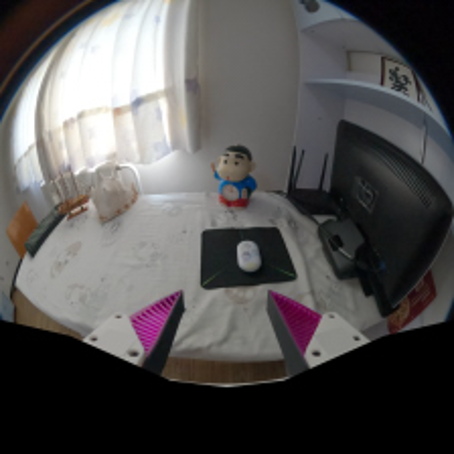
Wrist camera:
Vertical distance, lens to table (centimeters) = 39
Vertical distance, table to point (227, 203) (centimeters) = 2
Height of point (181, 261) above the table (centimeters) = 0
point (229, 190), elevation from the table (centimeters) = 7
